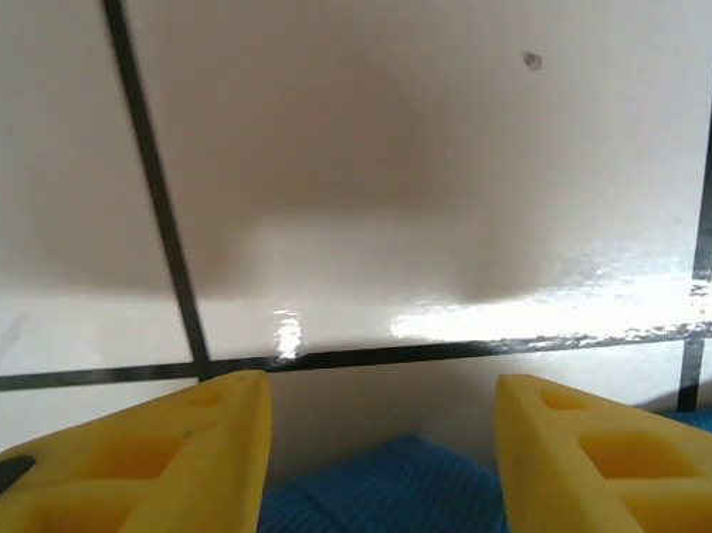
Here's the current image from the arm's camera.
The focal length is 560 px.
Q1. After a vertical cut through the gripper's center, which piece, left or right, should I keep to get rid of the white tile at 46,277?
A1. right

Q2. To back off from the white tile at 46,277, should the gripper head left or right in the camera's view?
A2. right

